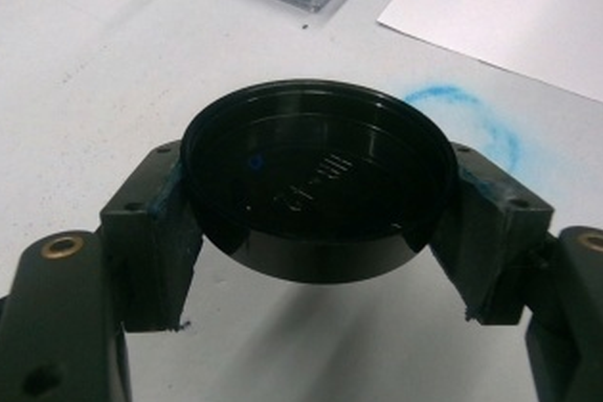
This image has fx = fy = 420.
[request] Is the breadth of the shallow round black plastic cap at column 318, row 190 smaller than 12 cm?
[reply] Yes
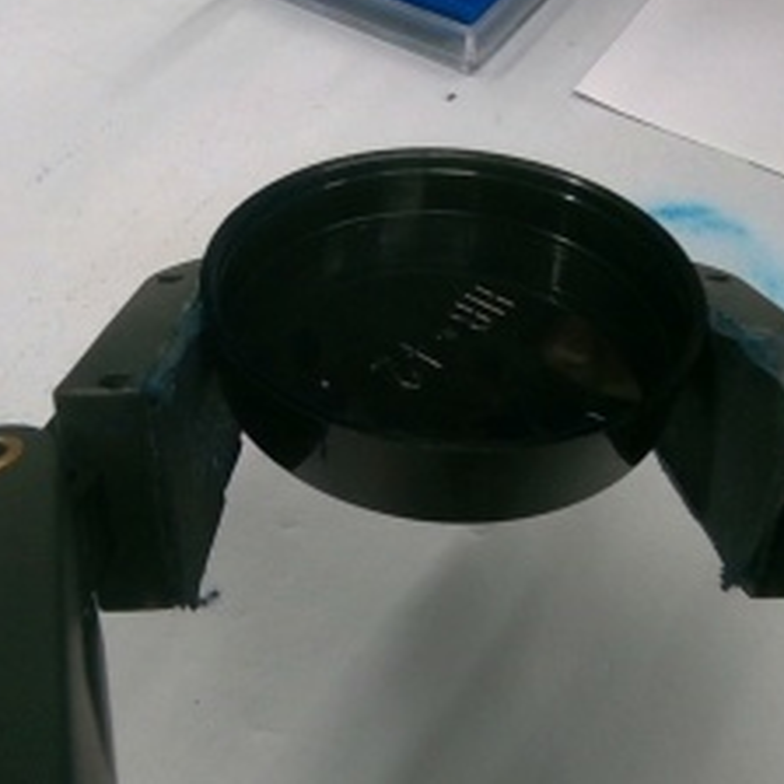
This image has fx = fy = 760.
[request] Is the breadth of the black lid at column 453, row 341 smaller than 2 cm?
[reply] No
